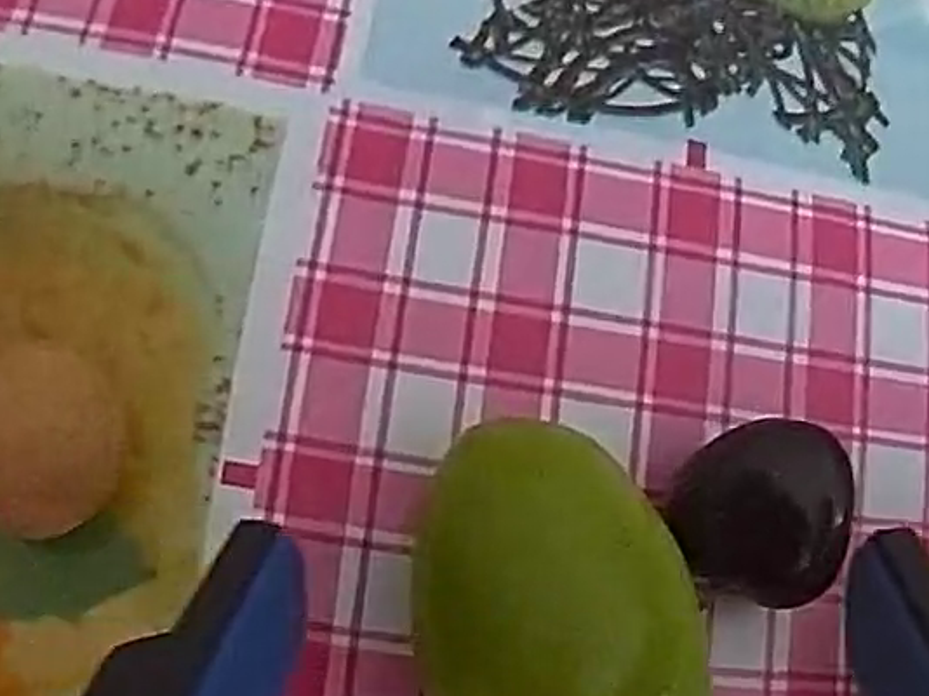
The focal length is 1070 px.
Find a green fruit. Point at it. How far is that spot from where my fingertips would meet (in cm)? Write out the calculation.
Where the fingertips would meet: pixel (563, 537), depth ≈ 13.1 cm
Green fruit: pixel (561, 639), depth ≈ 11.6 cm
Forward = object depth − fingertip depth = 11.6 − 13.1 = -1.5 cm
Right of the fingertips ≈ 0.0 cm
Down from the fingertips ≈ 0.8 cm
Distance = √(forward² + right² + down²) = √((-1.5)² + 0.0² + 0.8²) = 1.7 cm
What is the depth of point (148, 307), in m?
0.146
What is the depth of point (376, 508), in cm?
14.6
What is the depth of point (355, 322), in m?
0.154
